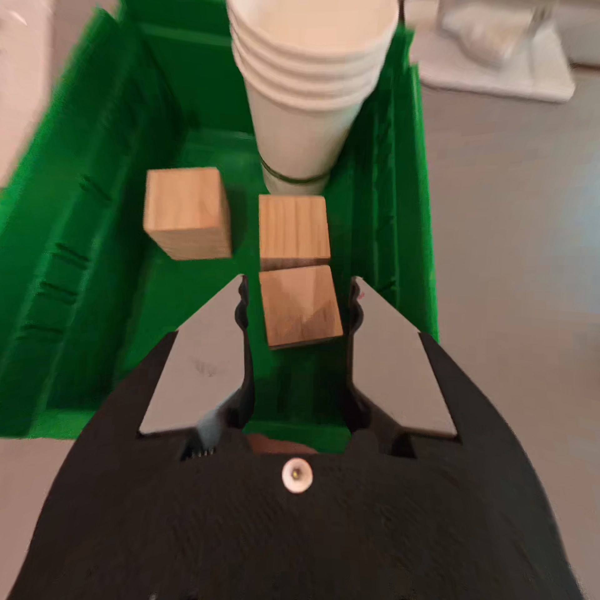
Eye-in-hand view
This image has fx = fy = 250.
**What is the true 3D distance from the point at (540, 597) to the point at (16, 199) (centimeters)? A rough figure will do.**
22 cm

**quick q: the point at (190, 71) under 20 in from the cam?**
yes

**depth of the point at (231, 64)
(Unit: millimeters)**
204 mm

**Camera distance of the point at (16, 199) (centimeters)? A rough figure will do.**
12 cm

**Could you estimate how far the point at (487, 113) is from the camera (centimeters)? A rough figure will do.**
31 cm

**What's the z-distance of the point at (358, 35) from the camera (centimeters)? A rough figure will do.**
13 cm

